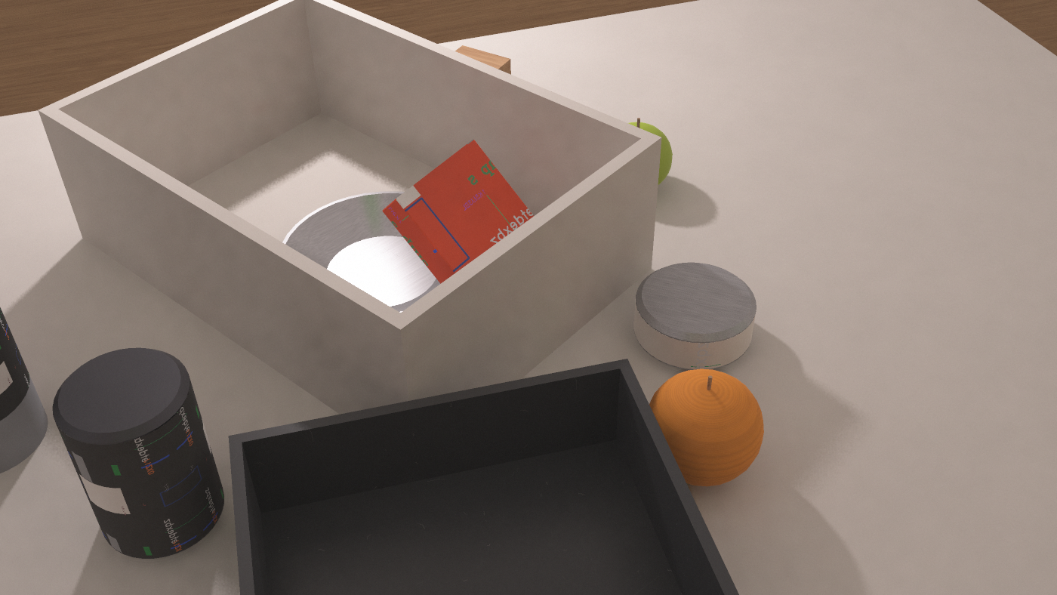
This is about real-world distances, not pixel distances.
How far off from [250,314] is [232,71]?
10.74 inches

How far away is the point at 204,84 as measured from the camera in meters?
0.92

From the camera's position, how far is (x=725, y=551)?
0.66 m

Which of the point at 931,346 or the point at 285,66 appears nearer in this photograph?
the point at 931,346

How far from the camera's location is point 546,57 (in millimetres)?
1118

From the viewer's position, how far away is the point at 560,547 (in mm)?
661

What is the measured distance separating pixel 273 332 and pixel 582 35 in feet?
1.80

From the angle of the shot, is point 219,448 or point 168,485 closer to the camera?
point 168,485

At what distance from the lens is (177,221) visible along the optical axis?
762 mm

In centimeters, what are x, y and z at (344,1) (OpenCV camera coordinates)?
(-47.2, -76.0, 284.3)

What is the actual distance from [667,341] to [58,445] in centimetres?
41.2

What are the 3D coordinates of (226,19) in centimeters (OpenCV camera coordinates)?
(-75.5, -69.7, 277.5)

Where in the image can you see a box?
(457, 211)

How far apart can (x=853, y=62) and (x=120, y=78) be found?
0.69 metres

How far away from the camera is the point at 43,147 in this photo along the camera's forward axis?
100.3cm

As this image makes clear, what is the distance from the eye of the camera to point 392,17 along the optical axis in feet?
9.09

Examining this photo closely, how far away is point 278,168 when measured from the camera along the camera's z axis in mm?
968

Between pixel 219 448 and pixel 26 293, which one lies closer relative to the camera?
pixel 219 448
